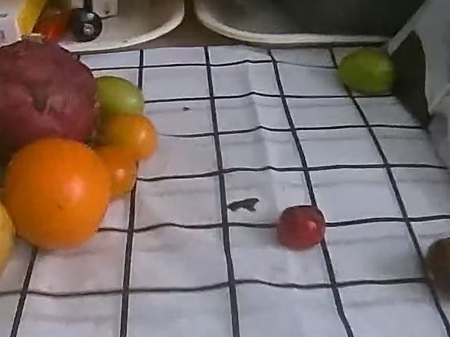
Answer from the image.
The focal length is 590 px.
Sweeping the gripper from the image's right edge toward its left edge, which object does it meet first, the orange located at (55, 193) or the red cherry-like fruit located at (302, 225)?
Options: the red cherry-like fruit | the orange
-> the red cherry-like fruit
Which direction, as seen by the camera, would carry the orange located at (55, 193) toward the red cherry-like fruit located at (302, 225) rather than away from it: right or left?
Options: right | left
-> right
